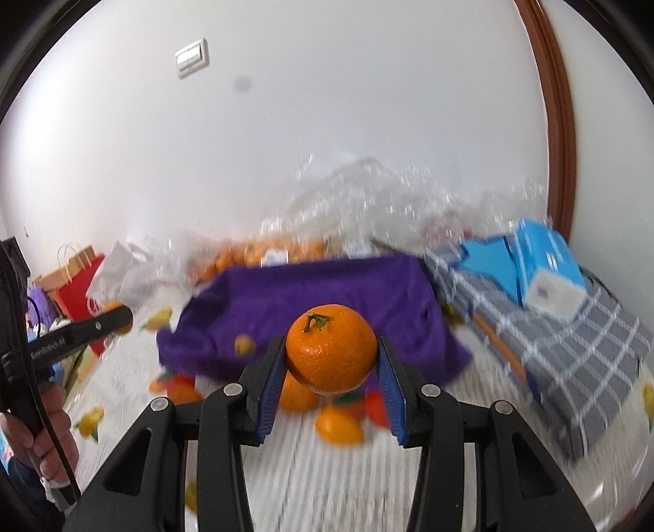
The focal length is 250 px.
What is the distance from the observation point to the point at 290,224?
0.506 metres

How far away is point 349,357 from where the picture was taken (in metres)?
0.098

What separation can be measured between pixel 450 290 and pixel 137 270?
1.662 ft

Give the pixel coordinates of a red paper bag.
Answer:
(78, 286)

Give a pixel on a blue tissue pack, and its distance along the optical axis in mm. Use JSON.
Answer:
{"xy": [544, 266], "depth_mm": 211}

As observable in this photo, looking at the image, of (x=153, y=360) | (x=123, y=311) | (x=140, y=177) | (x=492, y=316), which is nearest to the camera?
(x=123, y=311)

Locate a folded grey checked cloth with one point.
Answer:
[572,348]

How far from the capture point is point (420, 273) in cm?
32.5

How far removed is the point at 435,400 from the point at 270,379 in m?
0.057

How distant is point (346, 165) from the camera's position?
1.520 feet

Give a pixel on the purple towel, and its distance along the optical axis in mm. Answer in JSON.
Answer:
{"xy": [311, 294], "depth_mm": 382}

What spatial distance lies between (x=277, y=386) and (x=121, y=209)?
84.3 cm

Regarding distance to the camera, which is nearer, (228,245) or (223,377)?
(223,377)

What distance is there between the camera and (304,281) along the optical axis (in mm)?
408

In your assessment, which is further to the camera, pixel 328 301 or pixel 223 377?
pixel 328 301

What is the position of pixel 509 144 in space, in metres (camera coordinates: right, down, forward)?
(0.380, -0.288, 0.385)

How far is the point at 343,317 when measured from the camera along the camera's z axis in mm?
107

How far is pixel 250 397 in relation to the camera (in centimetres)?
7.2

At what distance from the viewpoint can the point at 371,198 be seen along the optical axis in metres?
0.458

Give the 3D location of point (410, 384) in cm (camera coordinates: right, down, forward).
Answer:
(2.6, 3.6, 7.7)

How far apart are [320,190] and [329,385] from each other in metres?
0.443
